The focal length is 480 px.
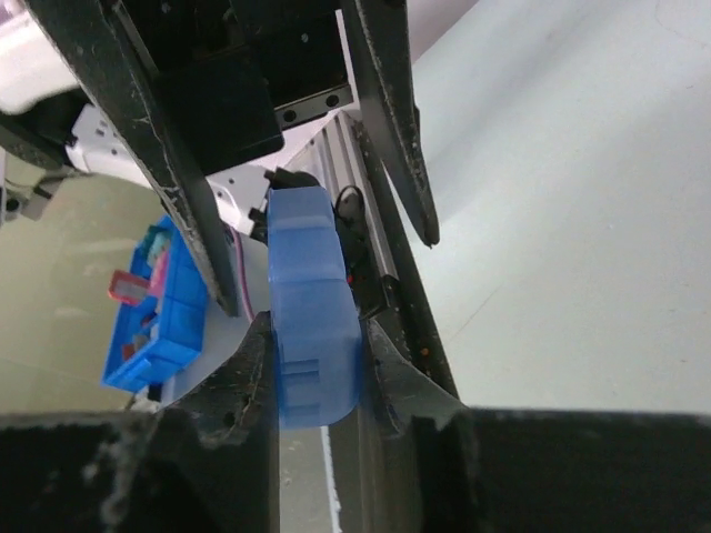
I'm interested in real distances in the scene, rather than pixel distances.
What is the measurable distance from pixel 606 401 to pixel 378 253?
298mm

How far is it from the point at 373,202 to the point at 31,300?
1279mm

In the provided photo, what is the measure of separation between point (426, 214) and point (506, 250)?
311 millimetres

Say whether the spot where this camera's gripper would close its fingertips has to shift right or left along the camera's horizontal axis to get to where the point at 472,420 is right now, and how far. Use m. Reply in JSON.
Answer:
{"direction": "right", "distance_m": 0.018}

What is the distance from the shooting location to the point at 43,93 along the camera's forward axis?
0.36 m

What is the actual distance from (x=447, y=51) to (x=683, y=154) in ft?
1.22

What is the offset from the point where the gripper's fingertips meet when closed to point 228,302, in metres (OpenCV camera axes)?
(-0.033, -0.005, 0.011)

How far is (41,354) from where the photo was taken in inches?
58.03

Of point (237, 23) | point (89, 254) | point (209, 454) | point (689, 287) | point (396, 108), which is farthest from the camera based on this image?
point (89, 254)

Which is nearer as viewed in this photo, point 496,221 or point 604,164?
point 604,164

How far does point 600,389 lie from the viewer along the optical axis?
34.4cm

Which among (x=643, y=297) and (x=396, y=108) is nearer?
(x=396, y=108)

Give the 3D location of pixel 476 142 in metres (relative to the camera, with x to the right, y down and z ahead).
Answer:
(0.133, -0.138, 0.542)

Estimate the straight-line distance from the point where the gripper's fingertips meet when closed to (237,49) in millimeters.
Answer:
110

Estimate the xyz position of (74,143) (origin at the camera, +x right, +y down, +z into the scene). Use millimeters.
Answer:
(-268, -117, 438)

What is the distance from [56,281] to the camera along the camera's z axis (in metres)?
1.40

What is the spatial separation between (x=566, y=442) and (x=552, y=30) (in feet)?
1.97

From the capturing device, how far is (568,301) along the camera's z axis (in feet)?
1.27

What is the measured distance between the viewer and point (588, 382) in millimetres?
351

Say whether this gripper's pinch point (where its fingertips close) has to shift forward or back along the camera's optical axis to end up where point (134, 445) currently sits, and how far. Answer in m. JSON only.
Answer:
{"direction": "back", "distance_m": 0.117}

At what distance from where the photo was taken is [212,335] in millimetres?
789

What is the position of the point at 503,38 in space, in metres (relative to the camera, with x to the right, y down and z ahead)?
(0.178, -0.275, 0.585)

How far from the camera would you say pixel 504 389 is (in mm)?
394

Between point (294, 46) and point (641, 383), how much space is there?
1.001ft

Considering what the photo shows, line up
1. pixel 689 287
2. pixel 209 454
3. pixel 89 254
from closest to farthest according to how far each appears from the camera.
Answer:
pixel 209 454
pixel 689 287
pixel 89 254

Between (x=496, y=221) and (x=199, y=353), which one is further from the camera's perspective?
(x=199, y=353)

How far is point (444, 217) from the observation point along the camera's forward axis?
1.729ft
